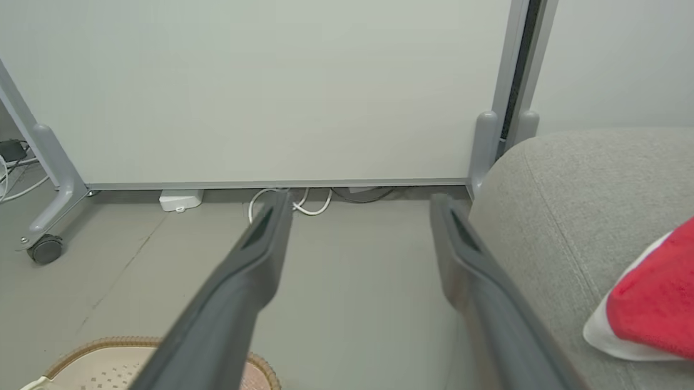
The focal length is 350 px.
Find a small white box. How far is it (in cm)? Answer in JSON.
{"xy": [178, 199], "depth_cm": 85.0}
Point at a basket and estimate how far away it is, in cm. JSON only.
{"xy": [83, 385], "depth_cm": 41.9}
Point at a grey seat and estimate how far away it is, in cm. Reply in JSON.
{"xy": [587, 192], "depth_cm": 30.9}
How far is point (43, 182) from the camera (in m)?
0.983
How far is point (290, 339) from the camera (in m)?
0.580
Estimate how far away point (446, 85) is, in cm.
65.3
